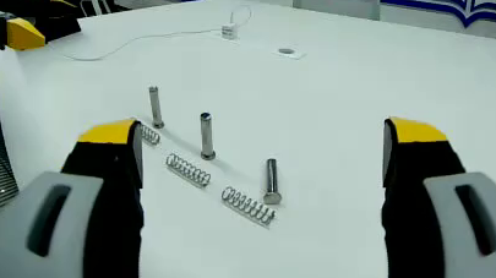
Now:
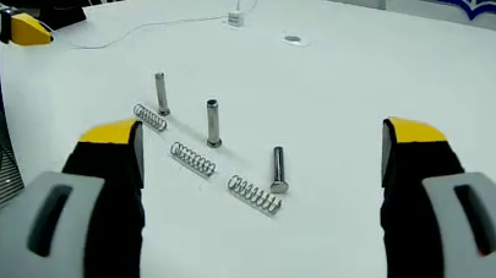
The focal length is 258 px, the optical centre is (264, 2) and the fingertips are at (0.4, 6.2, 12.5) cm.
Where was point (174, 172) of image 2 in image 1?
[170, 181]
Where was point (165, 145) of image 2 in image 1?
[160, 156]
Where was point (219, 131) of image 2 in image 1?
[213, 144]
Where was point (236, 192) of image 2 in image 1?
[230, 203]
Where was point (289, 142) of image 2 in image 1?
[282, 153]
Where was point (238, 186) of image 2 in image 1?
[231, 197]
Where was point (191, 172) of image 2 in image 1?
[187, 182]
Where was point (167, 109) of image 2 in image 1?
[161, 122]
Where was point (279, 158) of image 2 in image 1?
[272, 170]
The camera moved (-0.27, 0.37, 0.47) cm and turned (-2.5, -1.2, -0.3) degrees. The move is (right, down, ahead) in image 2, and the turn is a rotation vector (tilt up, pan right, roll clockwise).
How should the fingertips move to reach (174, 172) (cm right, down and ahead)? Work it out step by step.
Match in image 1: (170, 181)
Lens distortion: too large to triangulate
Depth ≈ 20.3 cm
Right of the camera ≈ -8.8 cm
Down from the camera ≈ 16.7 cm
Offset = (right, down, depth) − fingertips = (-8.8, 16.7, 20.3) − (0.4, 6.2, 12.5) = (-9.2, 10.5, 7.8) cm
Between the fingers? no
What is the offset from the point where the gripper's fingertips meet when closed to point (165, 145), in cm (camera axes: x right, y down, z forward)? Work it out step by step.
Match in image 1: (160, 156)
Lens distortion: too large to triangulate
Depth ≈ 24.0 cm
Right of the camera ≈ -10.9 cm
Down from the camera ≈ 15.9 cm
Offset = (right, down, depth) − fingertips = (-10.9, 15.9, 24.0) − (0.4, 6.2, 12.5) = (-11.3, 9.7, 11.5) cm
Between the fingers? no
